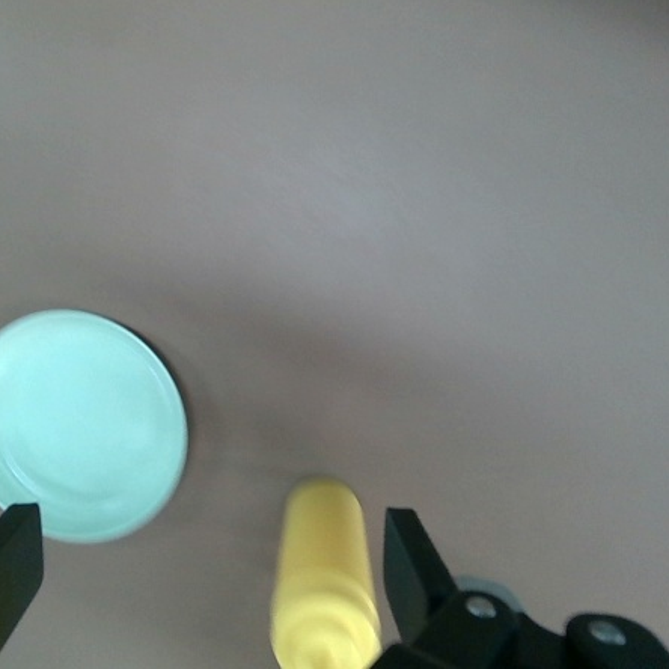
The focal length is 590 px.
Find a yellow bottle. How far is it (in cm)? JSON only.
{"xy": [324, 627], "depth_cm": 32.4}
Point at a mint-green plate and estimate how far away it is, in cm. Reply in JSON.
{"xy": [74, 416], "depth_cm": 50.9}
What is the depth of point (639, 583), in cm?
46.6
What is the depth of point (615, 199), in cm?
44.1
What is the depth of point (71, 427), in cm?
51.1
